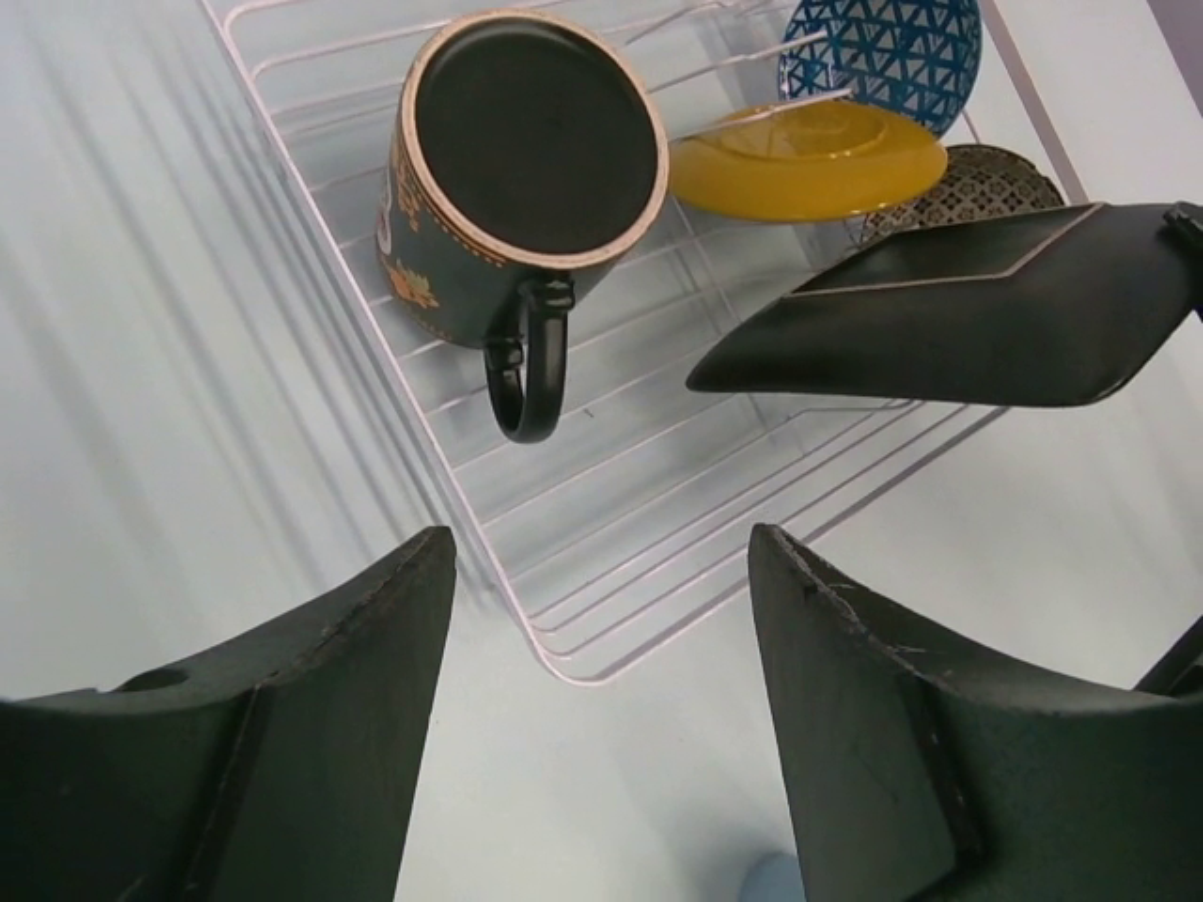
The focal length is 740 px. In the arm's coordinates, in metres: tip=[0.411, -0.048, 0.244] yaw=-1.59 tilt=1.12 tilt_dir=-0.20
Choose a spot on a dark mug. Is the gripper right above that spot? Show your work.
Dark mug: pixel (517, 179)
Where the gripper would land: (444, 581)
Offset right in the image ≈ 0.001 m
Offset up in the image ≈ 0.135 m
Image right, in the arm's axes = (cos(yaw), sin(yaw)) = (cos(-1.59), sin(-1.59)) = (-0.019, -1.000)
Image up, in the arm's axes = (-sin(yaw), cos(yaw)) = (1.000, -0.019)
Move = offset right × image right + offset up × image up = 0.001 × (-0.019, -1.000) + 0.135 × (1.000, -0.019) = (0.135, -0.004) m
New position = tip + move = (0.411, -0.048) + (0.135, -0.004) = (0.546, -0.052) m
Length of the move = √(0.135² + (-0.004)²) = 0.135 m
Lined up (within 0.02 m)? 0.135 ≥ 0.02, so no
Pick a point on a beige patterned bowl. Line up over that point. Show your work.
Beige patterned bowl: pixel (968, 185)
Where the gripper would land: (444, 581)
Offset right in the image ≈ 0.266 m
Offset up in the image ≈ 0.216 m
Image right, in the arm's axes = (cos(yaw), sin(yaw)) = (cos(-1.59), sin(-1.59)) = (-0.019, -1.000)
Image up, in the arm's axes = (-sin(yaw), cos(yaw)) = (1.000, -0.019)
Move = offset right × image right + offset up × image up = 0.266 × (-0.019, -1.000) + 0.216 × (1.000, -0.019) = (0.211, -0.270) m
New position = tip + move = (0.411, -0.048) + (0.211, -0.270) = (0.622, -0.318) m
Length of the move = √(0.211² + (-0.270)²) = 0.343 m
Already lined up (within 0.02 m)? 0.343 ≥ 0.02, so no
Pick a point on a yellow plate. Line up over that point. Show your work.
Yellow plate: pixel (809, 160)
Where the gripper would land: (444, 581)
Offset right in the image ≈ 0.146 m
Offset up in the image ≈ 0.192 m
Image right, in the arm's axes = (cos(yaw), sin(yaw)) = (cos(-1.59), sin(-1.59)) = (-0.019, -1.000)
Image up, in the arm's axes = (-sin(yaw), cos(yaw)) = (1.000, -0.019)
Move = offset right × image right + offset up × image up = 0.146 × (-0.019, -1.000) + 0.192 × (1.000, -0.019) = (0.189, -0.150) m
New position = tip + move = (0.411, -0.048) + (0.189, -0.150) = (0.600, -0.198) m
Length of the move = √(0.189² + (-0.150)²) = 0.241 m
Already lined up (within 0.02 m)? 0.241 ≥ 0.02, so no
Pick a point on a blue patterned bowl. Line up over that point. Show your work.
Blue patterned bowl: pixel (884, 57)
Where the gripper would land: (444, 581)
Offset right in the image ≈ 0.228 m
Offset up in the image ≈ 0.297 m
Image right, in the arm's axes = (cos(yaw), sin(yaw)) = (cos(-1.59), sin(-1.59)) = (-0.019, -1.000)
Image up, in the arm's axes = (-sin(yaw), cos(yaw)) = (1.000, -0.019)
Move = offset right × image right + offset up × image up = 0.228 × (-0.019, -1.000) + 0.297 × (1.000, -0.019) = (0.293, -0.234) m
New position = tip + move = (0.411, -0.048) + (0.293, -0.234) = (0.704, -0.282) m
Length of the move = √(0.293² + (-0.234)²) = 0.375 m
Already lined up (within 0.02 m)? 0.375 ≥ 0.02, so no
